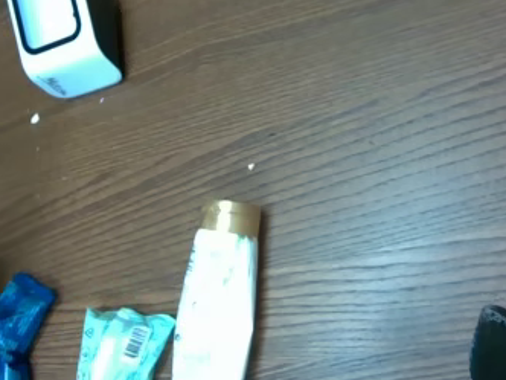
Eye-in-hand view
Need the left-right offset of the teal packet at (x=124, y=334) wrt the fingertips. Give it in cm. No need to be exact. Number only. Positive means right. -9
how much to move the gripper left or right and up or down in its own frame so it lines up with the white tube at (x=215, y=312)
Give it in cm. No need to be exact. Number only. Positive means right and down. -1, 20
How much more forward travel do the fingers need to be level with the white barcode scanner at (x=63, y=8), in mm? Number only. 415
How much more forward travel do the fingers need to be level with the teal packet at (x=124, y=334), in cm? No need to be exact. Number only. 23
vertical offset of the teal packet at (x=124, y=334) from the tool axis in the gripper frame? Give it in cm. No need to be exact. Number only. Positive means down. 24
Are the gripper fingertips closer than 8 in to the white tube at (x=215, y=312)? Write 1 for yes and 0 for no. 0
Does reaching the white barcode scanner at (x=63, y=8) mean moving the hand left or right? left
